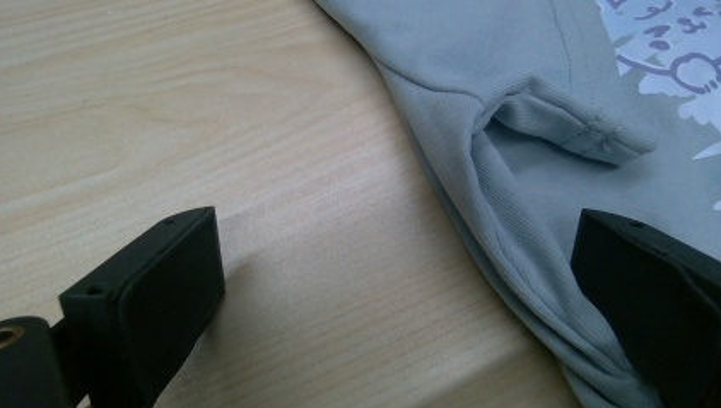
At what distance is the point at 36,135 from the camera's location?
0.121m

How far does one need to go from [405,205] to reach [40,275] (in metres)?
0.103

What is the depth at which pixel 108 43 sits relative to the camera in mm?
140

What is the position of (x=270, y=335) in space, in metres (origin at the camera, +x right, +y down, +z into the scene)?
(-0.023, 0.033, 0.093)

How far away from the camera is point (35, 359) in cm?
5.1

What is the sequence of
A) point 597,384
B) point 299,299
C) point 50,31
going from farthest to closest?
1. point 50,31
2. point 299,299
3. point 597,384

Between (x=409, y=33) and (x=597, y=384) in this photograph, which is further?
(x=409, y=33)

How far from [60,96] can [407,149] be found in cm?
12.2

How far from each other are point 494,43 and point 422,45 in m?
0.025

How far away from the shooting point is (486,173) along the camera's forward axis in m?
0.095

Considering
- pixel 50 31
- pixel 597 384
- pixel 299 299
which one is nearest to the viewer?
pixel 597 384

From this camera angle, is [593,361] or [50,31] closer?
[593,361]

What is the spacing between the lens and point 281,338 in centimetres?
9.3

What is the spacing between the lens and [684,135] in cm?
10.6

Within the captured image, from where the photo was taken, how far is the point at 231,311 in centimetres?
9.6

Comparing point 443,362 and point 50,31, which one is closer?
point 443,362

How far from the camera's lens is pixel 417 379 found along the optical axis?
89 millimetres

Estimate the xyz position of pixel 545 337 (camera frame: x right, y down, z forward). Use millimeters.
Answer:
(41, 30, 82)

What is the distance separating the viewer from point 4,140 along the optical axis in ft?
0.394

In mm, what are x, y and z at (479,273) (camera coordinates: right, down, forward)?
(31, 18, 97)

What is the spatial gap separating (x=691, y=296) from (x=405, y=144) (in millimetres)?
78

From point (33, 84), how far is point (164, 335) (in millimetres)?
123
